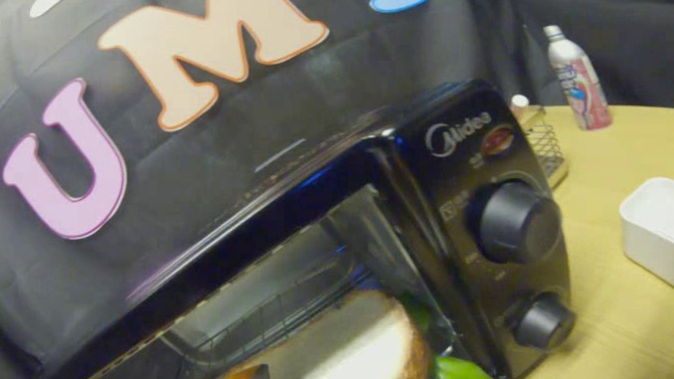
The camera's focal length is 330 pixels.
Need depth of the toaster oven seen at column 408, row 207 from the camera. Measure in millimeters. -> It's roughly 99 mm from the lens.
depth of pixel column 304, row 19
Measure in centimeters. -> 55.5 cm.
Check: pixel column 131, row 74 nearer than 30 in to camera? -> yes
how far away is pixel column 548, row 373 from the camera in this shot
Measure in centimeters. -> Around 14.0 cm.
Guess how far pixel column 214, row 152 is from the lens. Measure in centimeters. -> It's roughly 54.8 cm from the lens.
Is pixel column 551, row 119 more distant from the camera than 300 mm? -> yes
